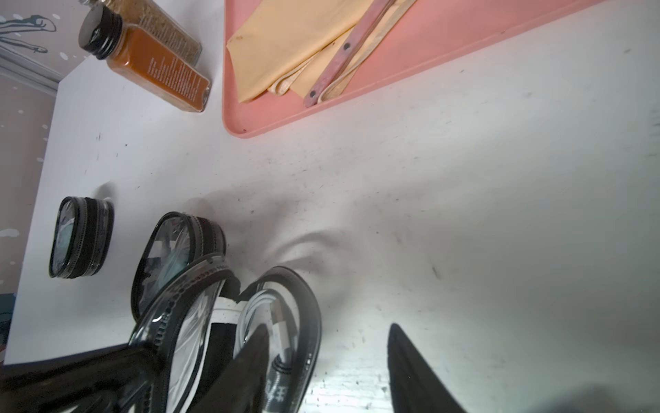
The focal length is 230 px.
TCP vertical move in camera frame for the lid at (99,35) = Up.
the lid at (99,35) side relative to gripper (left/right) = Left.
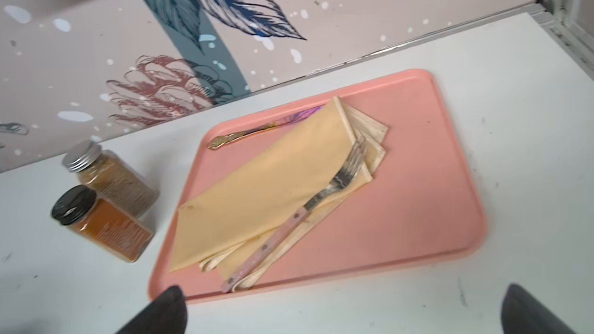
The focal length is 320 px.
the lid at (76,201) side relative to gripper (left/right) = Left.
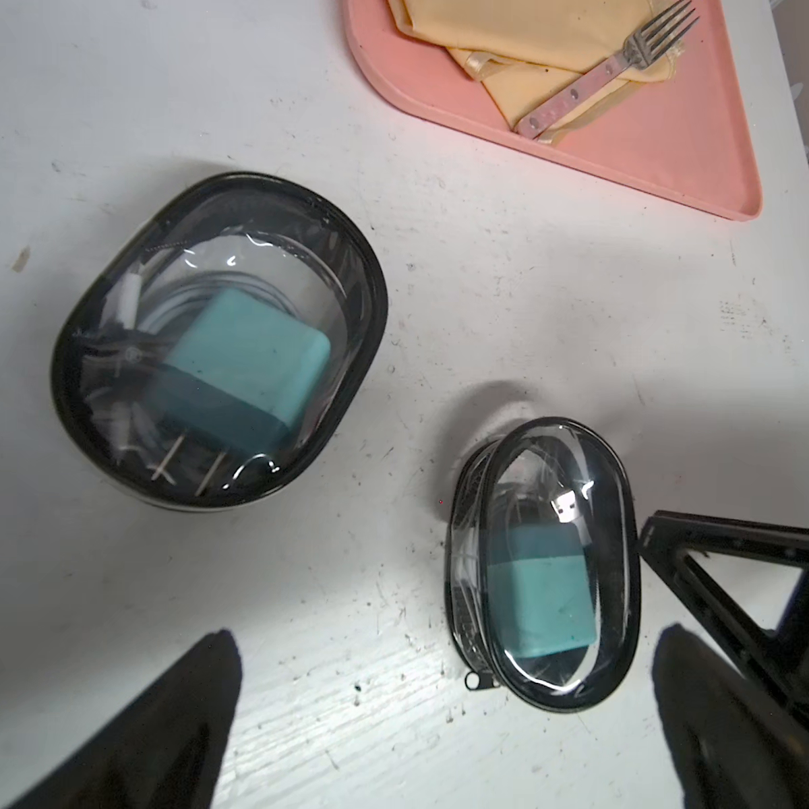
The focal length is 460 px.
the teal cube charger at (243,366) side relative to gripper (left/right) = Left.
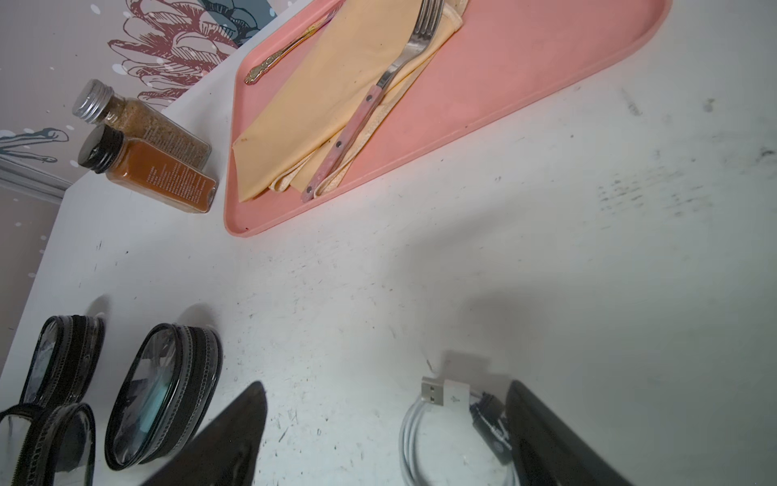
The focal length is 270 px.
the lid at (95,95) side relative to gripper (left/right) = Left.
